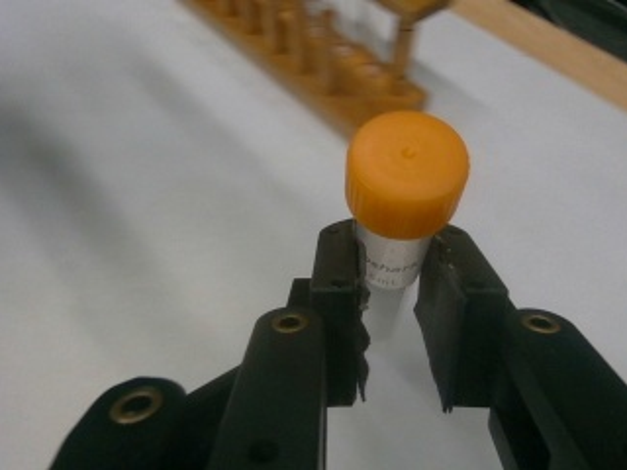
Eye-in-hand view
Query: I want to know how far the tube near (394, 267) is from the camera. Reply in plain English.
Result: In camera coordinates, the tube near (394, 267) has a depth of 8.4 cm.
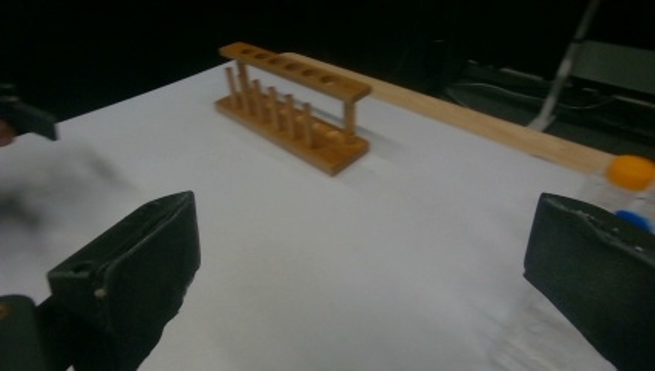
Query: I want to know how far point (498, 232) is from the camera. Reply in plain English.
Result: In camera coordinates, point (498, 232) has a depth of 31.0 cm.
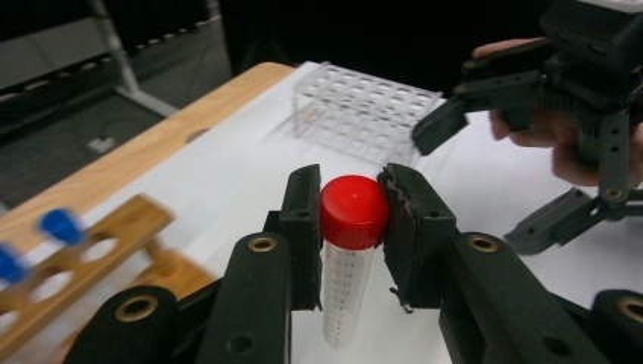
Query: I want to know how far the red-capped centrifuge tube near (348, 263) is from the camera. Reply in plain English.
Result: In camera coordinates, the red-capped centrifuge tube near (348, 263) has a depth of 9.6 cm.
